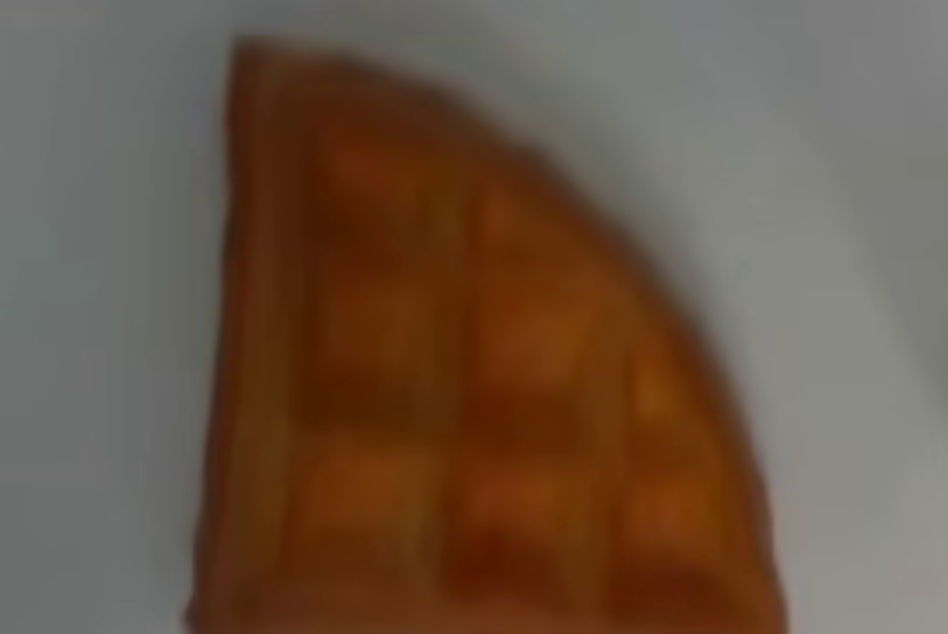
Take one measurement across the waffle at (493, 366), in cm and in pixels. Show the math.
Real size ~ 6.6 cm
Opposite edges: (220, 346), (722, 383)
Size in pixels = sqrt((722 - 220)**2 + (383 - 346)**2) = 503 px
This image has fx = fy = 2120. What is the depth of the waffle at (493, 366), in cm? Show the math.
Distance from the camera = focal length * real size / size in pixels = 2120 * 6.6 / 503 = 27.8 cm
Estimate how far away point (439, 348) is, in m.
0.276
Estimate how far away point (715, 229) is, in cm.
30.5
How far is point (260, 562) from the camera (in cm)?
27.2
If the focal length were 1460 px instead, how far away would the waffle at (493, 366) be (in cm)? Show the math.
Distance from the camera = focal length * real size / size in pixels = 1460 * 6.6 / 503 = 19.2 cm
